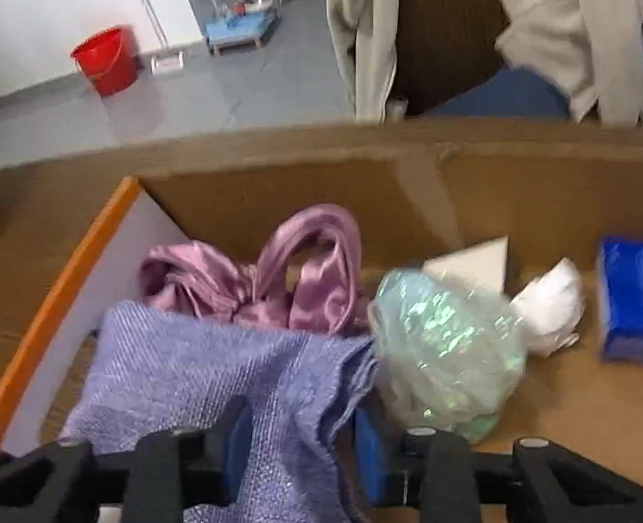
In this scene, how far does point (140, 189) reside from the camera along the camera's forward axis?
255 mm

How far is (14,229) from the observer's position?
393mm

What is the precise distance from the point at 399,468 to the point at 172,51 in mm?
2809

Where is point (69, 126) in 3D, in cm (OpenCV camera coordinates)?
(-128.6, -71.0, 238.5)

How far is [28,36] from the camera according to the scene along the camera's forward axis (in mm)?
2549

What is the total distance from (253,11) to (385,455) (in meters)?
2.799

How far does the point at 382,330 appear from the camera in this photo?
0.181 m

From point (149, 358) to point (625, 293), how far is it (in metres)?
0.200

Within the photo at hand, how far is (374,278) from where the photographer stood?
0.851ft

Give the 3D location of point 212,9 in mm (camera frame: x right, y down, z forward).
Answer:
(-568, -1350, 2491)

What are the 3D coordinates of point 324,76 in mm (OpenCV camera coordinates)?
(16, -762, 2050)

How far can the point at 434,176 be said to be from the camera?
22.1 centimetres

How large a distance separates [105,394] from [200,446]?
0.351ft

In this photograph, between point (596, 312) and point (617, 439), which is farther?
point (596, 312)

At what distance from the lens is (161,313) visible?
0.698 ft

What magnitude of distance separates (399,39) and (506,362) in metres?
0.723

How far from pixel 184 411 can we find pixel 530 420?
0.136m

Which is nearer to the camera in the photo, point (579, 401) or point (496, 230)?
point (579, 401)

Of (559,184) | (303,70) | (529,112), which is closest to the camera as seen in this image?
(559,184)

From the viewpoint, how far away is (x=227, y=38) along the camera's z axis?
2.381 meters

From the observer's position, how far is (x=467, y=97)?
2.309 ft

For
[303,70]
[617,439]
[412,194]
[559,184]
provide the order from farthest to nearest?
[303,70] > [412,194] > [559,184] > [617,439]

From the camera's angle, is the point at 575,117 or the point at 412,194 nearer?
the point at 412,194
